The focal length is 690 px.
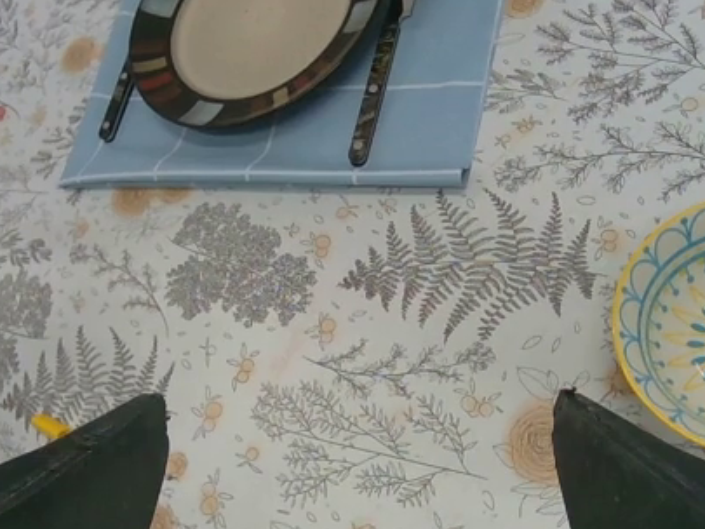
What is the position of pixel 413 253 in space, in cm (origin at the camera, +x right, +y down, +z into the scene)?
(3.9, -0.7, 43.4)

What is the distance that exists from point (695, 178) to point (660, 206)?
0.025m

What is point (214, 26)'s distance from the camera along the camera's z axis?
0.564 meters

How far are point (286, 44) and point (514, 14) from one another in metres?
0.168

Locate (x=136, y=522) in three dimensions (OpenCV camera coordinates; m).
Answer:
(-0.041, 0.049, 0.126)

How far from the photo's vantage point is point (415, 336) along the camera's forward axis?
1.349 feet

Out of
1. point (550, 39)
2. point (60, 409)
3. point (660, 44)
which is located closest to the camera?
point (660, 44)

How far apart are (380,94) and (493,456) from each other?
0.255 m

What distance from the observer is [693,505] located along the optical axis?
0.270 feet

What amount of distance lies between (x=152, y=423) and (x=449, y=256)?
0.306 meters

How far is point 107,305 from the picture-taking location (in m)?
0.513

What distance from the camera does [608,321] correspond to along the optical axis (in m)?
0.372

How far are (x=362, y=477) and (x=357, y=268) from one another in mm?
133

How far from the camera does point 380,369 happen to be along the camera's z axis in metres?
0.411

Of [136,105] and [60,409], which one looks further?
[136,105]

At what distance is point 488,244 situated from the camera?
417 mm

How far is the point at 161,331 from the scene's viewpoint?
48.4cm

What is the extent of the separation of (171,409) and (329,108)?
0.237 metres

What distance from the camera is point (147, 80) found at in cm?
54.9

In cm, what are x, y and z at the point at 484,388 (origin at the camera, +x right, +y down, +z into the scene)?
(7.5, 7.1, 38.3)

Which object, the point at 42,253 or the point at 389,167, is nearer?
the point at 389,167

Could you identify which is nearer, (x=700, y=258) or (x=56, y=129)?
(x=700, y=258)

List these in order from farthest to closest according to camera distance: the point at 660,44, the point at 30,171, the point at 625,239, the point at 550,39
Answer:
the point at 30,171
the point at 550,39
the point at 660,44
the point at 625,239
